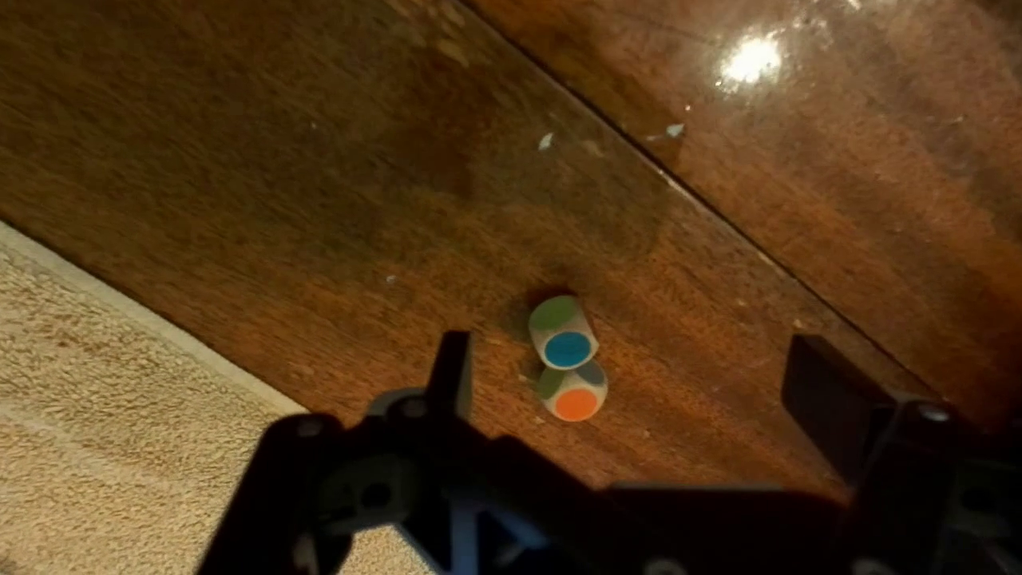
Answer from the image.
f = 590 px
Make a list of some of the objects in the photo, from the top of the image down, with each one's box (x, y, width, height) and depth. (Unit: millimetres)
- beige carpet: [0, 224, 428, 351], 235 mm
- wooden dice: [529, 295, 69, 76], 201 mm
- wooden dice: [536, 360, 72, 62], 215 mm

